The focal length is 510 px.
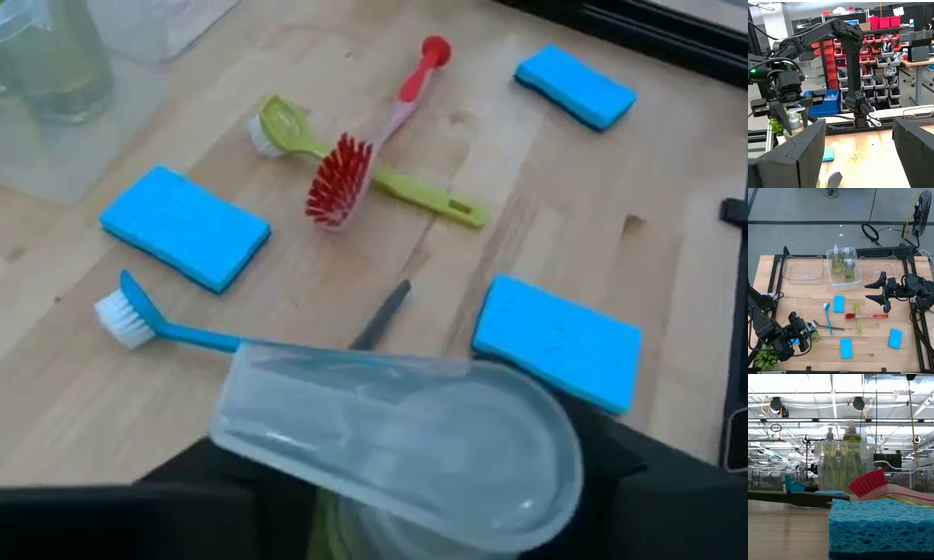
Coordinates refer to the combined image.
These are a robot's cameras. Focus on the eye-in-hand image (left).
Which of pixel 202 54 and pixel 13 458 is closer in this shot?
pixel 13 458

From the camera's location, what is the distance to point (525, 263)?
0.390m

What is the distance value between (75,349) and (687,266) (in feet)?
1.477

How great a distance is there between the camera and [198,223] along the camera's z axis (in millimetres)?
350

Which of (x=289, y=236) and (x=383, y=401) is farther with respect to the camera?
(x=289, y=236)

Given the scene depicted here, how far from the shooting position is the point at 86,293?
12.86 inches

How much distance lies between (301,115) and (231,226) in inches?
4.59

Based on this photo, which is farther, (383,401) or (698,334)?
(698,334)

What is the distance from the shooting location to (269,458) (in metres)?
0.064

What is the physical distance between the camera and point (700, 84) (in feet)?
1.805

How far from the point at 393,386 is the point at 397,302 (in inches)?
11.10

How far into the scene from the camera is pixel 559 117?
0.491 metres

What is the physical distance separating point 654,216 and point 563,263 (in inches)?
4.21

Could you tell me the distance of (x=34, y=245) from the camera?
341mm

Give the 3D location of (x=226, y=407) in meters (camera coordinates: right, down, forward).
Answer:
(-0.020, 0.017, 0.067)

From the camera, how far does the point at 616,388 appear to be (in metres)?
0.324

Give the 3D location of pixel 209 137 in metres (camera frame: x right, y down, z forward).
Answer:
(-0.139, -0.120, 0.419)
